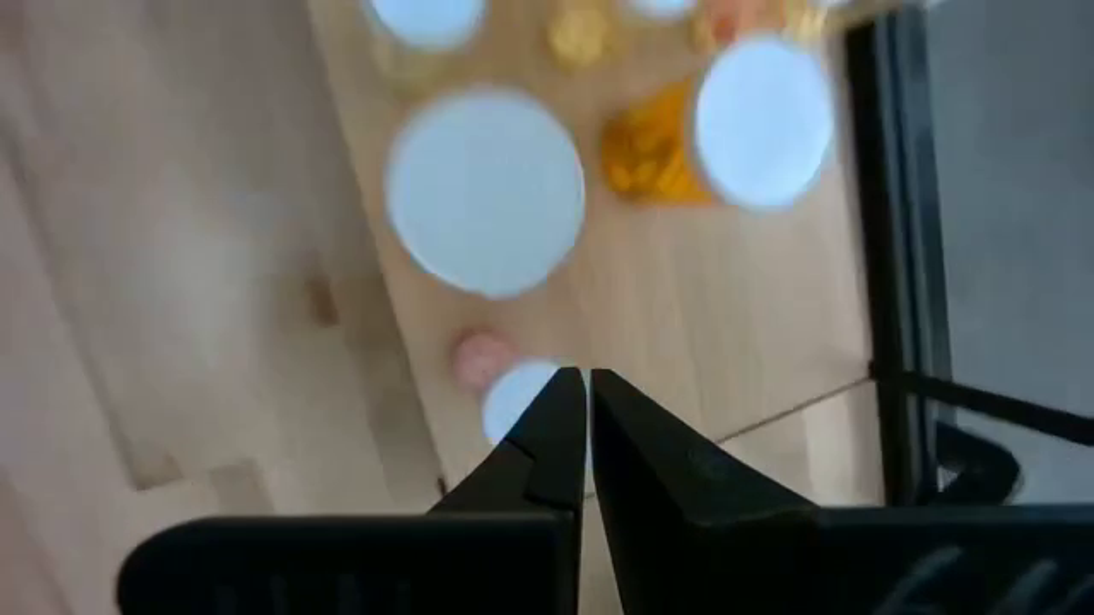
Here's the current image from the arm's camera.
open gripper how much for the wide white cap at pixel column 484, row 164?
45 millimetres
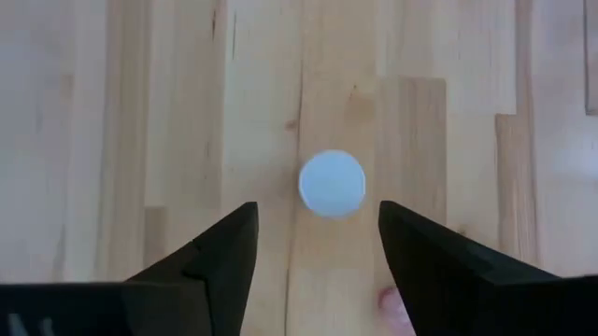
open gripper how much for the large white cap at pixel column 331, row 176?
25 millimetres
